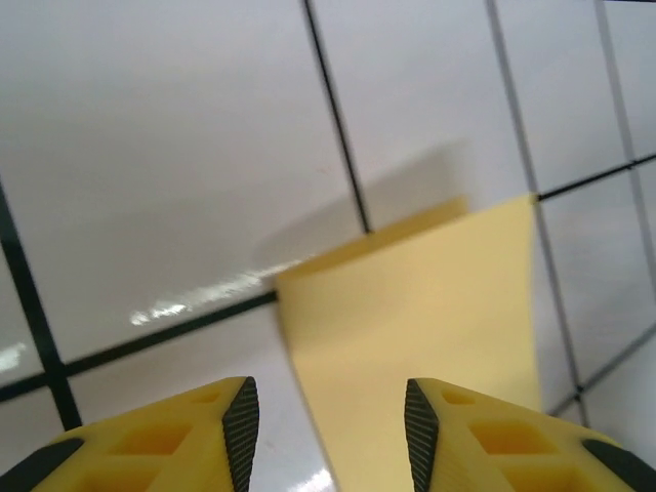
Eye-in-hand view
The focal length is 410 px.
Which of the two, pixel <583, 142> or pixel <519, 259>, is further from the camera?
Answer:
pixel <583, 142>
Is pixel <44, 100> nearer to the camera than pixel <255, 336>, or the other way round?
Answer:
pixel <44, 100>
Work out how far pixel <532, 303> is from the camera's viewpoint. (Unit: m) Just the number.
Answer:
0.187
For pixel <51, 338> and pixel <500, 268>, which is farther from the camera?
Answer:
pixel <500, 268>
